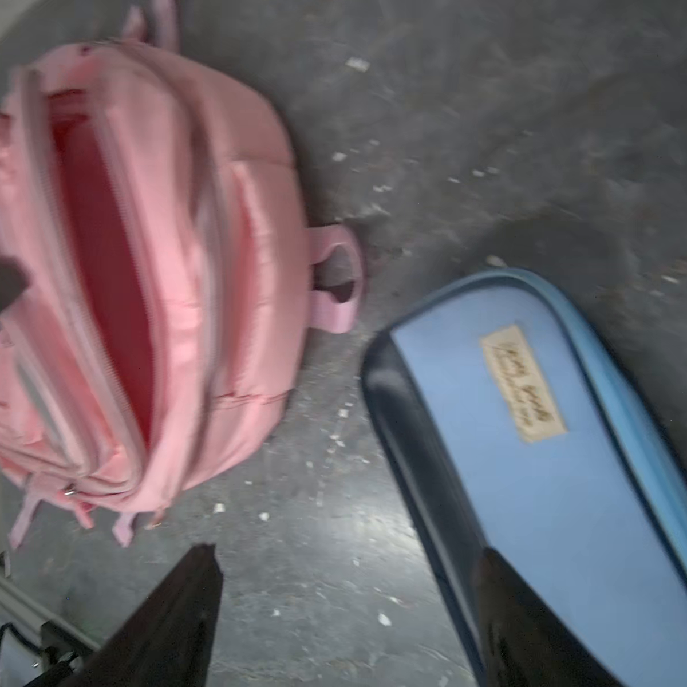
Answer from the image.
Moving straight along its axis, the tool tip reaches the level of the tan label after 9 centimeters.
Relative to the gripper, the tan label is on the right.
